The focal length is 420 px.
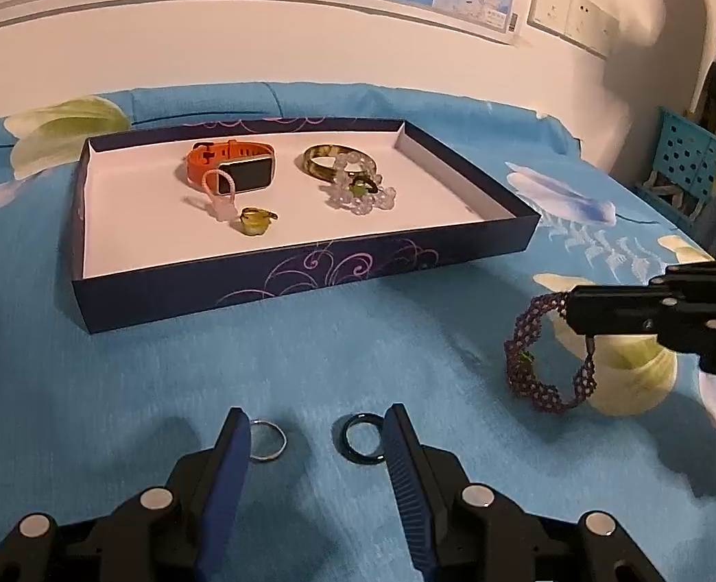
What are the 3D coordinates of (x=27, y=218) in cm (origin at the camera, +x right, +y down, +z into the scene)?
(-22.0, -5.3, 21.7)

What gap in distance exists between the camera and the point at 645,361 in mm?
231

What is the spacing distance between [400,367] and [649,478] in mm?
148

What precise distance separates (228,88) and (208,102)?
0.026 m

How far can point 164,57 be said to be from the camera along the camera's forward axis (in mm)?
326

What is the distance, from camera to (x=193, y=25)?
1.049 feet

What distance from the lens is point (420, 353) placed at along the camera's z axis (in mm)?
202

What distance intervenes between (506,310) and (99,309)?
219mm

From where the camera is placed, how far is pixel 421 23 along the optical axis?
0.428 meters

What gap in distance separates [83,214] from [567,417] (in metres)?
0.283

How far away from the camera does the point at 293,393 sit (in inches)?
6.64

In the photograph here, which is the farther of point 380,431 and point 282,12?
point 282,12

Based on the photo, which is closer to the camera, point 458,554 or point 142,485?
point 458,554

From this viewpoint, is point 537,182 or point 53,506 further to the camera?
point 537,182

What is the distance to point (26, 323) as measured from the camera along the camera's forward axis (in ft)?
0.518

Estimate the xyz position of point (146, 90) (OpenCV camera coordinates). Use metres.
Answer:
(-0.193, -0.193, 0.329)

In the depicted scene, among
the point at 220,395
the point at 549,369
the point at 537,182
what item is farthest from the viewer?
the point at 537,182

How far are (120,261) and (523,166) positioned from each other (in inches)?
17.47

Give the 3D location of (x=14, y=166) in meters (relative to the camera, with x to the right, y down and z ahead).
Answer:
(-0.311, -0.121, 0.281)

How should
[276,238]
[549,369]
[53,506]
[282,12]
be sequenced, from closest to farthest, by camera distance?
[53,506] < [549,369] < [276,238] < [282,12]

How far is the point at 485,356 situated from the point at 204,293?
142 mm

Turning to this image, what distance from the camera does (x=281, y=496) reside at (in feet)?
0.435

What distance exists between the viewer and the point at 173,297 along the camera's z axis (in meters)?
0.178
